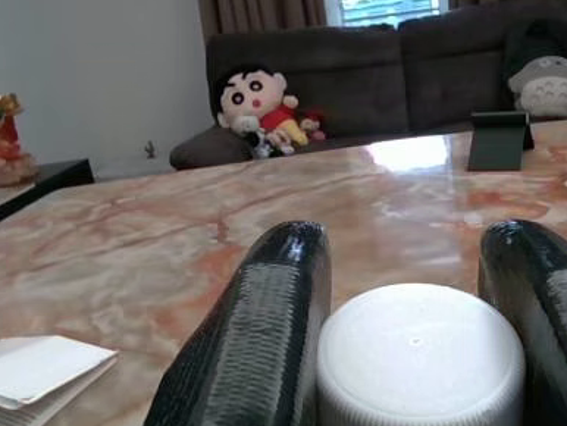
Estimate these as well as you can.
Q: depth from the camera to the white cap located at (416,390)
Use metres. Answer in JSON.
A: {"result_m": 0.070}
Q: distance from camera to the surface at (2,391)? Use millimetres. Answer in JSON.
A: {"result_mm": 380}
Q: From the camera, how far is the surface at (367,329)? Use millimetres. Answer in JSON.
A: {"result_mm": 81}
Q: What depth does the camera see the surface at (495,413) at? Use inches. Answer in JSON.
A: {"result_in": 2.6}
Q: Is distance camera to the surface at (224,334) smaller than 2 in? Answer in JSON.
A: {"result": false}
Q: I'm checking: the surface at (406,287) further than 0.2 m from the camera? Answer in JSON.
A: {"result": false}
